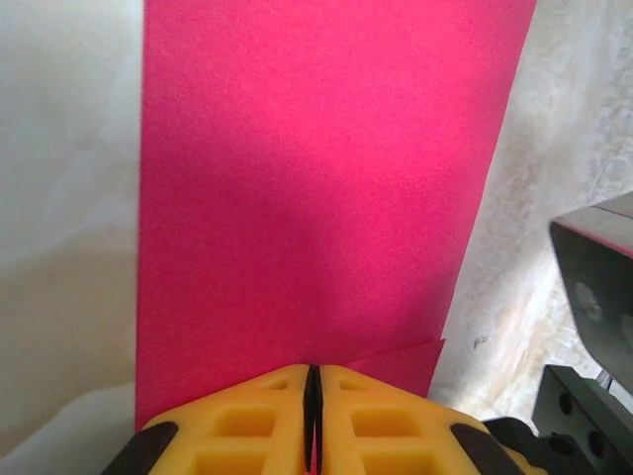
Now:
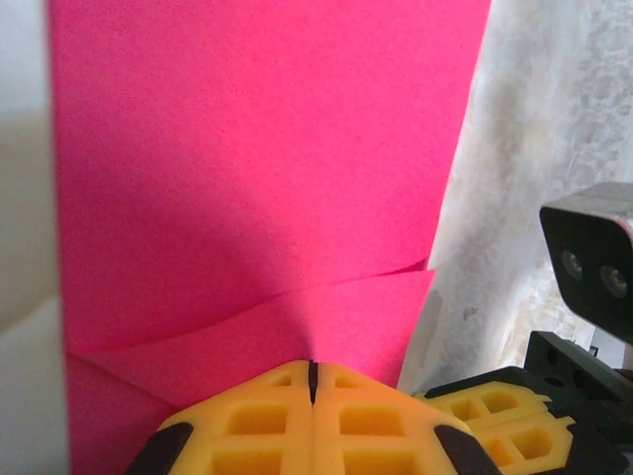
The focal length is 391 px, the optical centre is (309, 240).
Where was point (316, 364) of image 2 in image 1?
on the gripper
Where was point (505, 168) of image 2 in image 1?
[522, 199]
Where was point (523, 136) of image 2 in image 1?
[542, 164]
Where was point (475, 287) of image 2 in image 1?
[486, 316]
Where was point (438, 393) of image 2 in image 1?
hidden
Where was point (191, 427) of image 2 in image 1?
on the gripper
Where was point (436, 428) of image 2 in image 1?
on the gripper
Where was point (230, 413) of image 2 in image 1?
on the gripper
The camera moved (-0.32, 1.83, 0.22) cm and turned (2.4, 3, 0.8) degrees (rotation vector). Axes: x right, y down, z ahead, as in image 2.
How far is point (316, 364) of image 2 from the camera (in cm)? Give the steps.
Same point in image 1: it moves with the camera, so can't triangulate
Depth ~ 8.8 cm
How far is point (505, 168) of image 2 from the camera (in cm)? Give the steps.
Same point in image 1: (522, 199)
Lens distortion: small
Without the rotation = (522, 199) rotated by (-2.4, -3, -0.8) degrees = (495, 214)
Shift in y = 214 - 168 = 46 px
Pixels from centre = 214 - 240 = -26 px
Depth = (focal length * move down - pixels from centre * move ahead) / shift = (391 * 1.83 - (-26) * 0.22) / 46 = (715.53 - (-5.72)) / 46 = 721.25 / 46 = 15.7 cm
